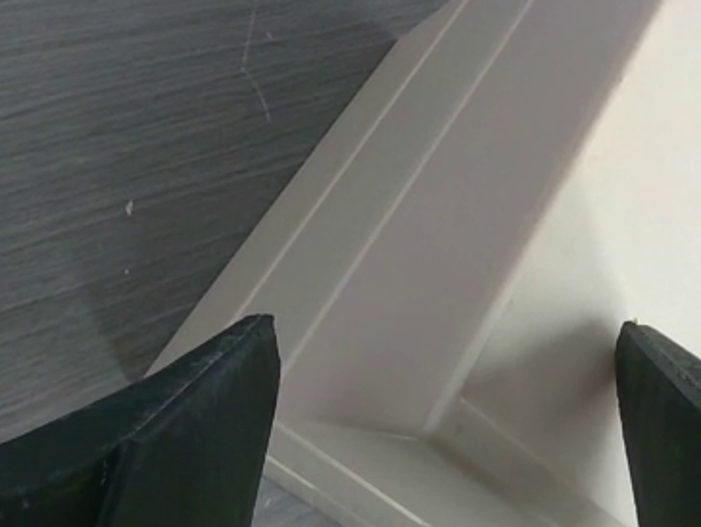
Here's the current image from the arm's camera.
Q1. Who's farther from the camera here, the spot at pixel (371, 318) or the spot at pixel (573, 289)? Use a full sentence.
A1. Checking the spot at pixel (371, 318) against the spot at pixel (573, 289), the farther from the camera turns out to be the spot at pixel (371, 318).

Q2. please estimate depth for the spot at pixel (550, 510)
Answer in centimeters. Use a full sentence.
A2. From the lens, the spot at pixel (550, 510) is about 13.9 centimeters away.

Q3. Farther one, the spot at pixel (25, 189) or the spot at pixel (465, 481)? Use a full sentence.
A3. Between the spot at pixel (25, 189) and the spot at pixel (465, 481), the one lying at greater depth is the spot at pixel (25, 189).

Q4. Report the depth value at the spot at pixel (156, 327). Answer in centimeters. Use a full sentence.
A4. The spot at pixel (156, 327) has a depth from the camera of 34.4 centimeters.

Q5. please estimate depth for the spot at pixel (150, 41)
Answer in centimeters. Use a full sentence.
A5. From the lens, the spot at pixel (150, 41) is about 35.6 centimeters away.

